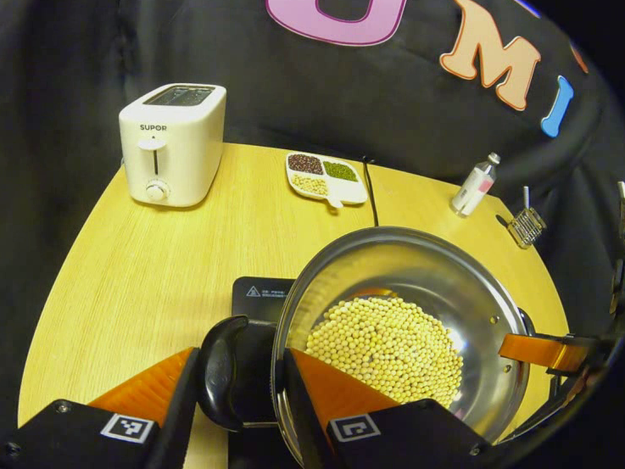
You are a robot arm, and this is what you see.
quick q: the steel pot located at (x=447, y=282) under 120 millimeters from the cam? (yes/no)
No
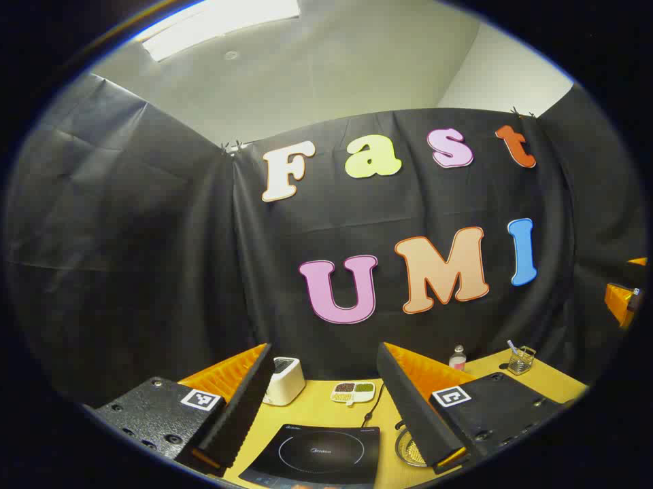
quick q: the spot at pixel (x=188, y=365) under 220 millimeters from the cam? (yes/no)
No
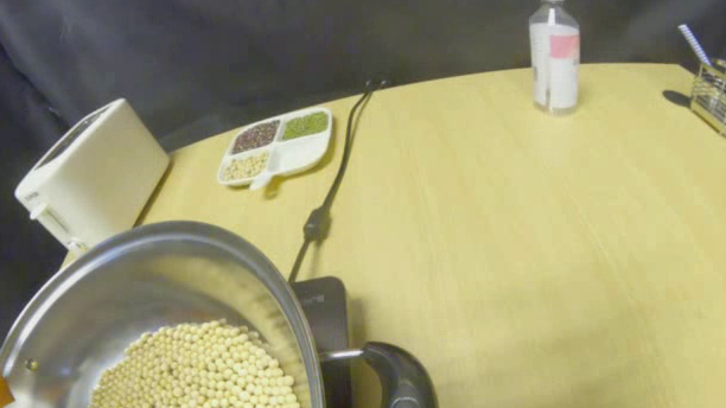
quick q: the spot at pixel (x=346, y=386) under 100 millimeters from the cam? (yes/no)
No
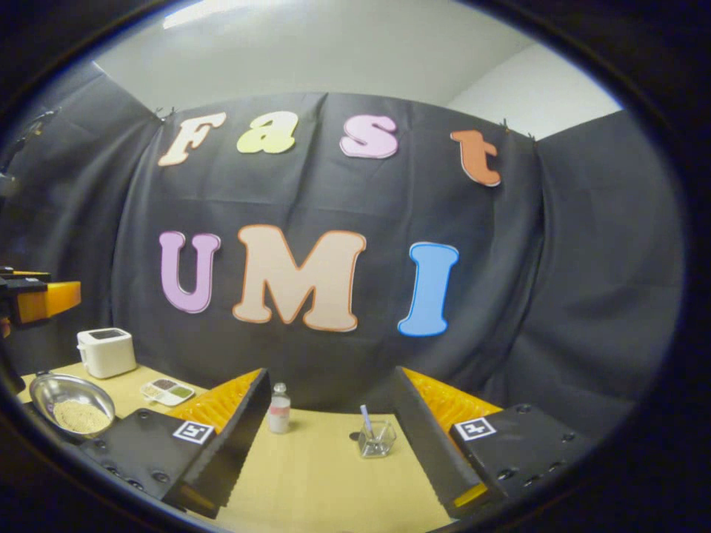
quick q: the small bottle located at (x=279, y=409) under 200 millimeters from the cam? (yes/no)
No
